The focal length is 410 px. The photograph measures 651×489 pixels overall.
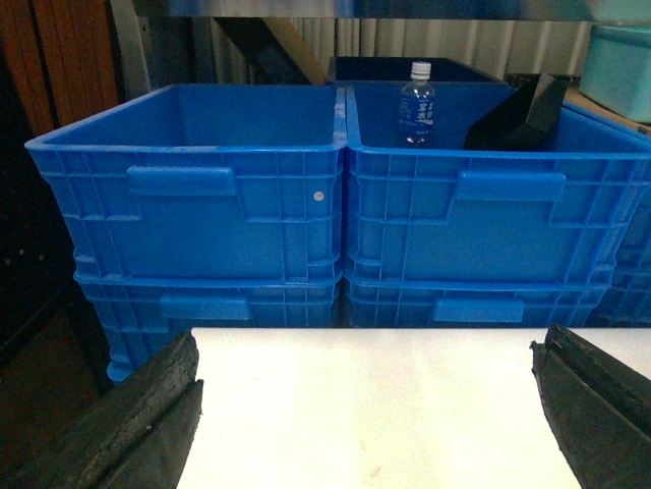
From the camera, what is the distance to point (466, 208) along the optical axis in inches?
16.62

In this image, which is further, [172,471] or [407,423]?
[407,423]

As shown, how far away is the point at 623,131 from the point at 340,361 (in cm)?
41.7

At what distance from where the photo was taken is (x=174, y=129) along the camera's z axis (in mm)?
724

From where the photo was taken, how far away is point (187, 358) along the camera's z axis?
9.3 cm

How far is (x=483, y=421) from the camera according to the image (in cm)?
37.4

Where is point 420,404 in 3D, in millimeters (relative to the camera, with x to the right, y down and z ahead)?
(81, 146, 389)

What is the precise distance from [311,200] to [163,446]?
0.349 m

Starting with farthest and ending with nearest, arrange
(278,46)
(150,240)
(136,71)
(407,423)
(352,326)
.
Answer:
(278,46) > (136,71) > (352,326) > (150,240) > (407,423)

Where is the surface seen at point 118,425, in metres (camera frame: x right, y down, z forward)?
(-0.037, 0.030, 0.070)

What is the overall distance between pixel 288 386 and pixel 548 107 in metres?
0.515

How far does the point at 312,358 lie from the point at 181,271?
0.175 meters

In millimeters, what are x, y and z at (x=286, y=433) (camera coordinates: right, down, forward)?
(-43, 160, 361)

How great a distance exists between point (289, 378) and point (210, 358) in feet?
0.296

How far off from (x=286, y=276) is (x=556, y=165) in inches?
11.77

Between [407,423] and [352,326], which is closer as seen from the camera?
[407,423]

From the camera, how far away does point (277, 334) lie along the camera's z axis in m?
0.470

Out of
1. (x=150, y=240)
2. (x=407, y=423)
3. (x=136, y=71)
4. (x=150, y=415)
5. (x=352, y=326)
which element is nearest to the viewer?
(x=150, y=415)

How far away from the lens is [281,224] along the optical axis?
1.400 feet

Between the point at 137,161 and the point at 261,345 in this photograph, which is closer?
the point at 137,161

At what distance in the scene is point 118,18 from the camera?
62.3cm

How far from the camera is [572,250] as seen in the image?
0.448 meters

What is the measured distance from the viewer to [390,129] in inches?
30.30
